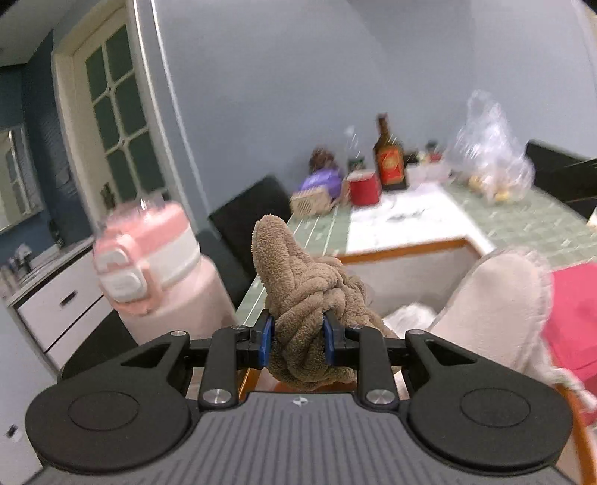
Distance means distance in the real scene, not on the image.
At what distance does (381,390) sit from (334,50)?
1066 millimetres

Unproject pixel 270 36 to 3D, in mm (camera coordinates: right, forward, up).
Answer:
(-109, 821, 798)

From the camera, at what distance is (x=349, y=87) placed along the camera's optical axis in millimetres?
872

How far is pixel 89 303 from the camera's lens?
129.6cm

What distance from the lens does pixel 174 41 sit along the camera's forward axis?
865 mm

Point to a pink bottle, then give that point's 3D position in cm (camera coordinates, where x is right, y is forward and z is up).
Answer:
(149, 269), at (-8.5, 14.3, -1.1)

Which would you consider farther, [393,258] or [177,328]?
[393,258]

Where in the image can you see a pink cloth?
[574, 317]

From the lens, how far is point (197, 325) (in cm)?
16.9

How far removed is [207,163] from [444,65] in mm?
1023

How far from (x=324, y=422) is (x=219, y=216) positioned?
62.6 centimetres

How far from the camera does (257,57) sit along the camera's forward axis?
86.8 centimetres

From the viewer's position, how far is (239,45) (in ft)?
2.798

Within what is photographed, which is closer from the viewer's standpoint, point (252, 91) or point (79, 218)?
point (252, 91)

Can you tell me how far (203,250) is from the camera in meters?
0.508

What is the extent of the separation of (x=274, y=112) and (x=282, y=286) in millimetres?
984

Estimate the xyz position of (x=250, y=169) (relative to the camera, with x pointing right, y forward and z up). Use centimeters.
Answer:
(-19.5, 108.1, 31.7)

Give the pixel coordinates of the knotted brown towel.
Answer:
(305, 297)

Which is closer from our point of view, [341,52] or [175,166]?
[341,52]

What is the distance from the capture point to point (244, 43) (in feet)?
2.776
